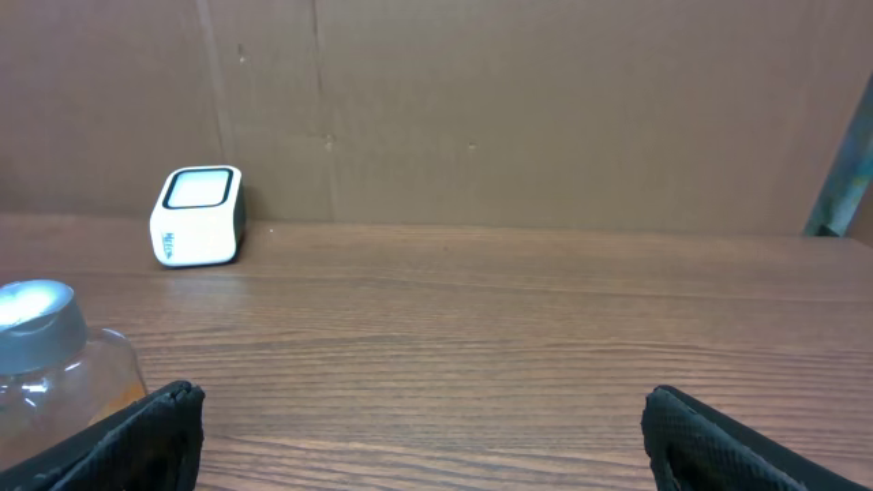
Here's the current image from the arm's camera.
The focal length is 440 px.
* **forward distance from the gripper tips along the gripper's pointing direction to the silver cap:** 0.064 m
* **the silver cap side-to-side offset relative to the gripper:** left 0.147 m
